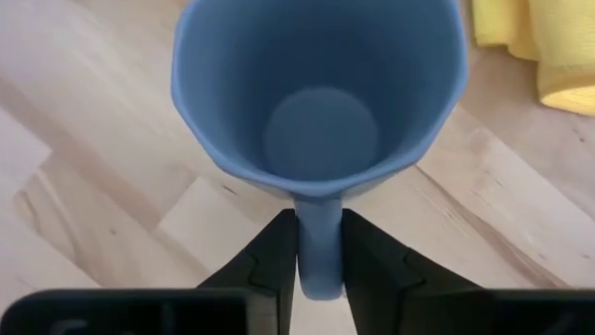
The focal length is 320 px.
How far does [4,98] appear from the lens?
19.1 cm

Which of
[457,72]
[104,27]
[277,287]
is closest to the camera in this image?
[277,287]

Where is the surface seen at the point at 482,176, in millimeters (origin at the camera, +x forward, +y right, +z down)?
(202, 116, 6)

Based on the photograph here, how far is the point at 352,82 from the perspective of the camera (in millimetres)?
140

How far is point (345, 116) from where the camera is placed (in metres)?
0.144

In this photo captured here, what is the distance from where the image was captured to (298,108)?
5.72 inches

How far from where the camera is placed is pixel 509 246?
204mm

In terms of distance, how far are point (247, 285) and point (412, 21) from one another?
0.092m

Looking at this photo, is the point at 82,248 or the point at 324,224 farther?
the point at 82,248

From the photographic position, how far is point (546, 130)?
8.02 inches

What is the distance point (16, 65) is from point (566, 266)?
366 millimetres

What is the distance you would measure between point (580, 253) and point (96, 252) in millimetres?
304

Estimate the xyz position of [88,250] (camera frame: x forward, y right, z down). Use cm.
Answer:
(19.4, -12.9, 5.1)

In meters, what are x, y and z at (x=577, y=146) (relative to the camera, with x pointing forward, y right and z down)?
(0.205, 0.177, -0.013)

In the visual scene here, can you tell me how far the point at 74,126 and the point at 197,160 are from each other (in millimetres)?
79

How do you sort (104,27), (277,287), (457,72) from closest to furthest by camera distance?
(277,287) < (457,72) < (104,27)

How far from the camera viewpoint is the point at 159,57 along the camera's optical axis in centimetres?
19.4

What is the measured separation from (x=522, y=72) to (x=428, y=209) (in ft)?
0.344

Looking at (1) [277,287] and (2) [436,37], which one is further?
(2) [436,37]

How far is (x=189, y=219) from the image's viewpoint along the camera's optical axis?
0.641ft

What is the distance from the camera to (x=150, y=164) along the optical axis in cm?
19.4
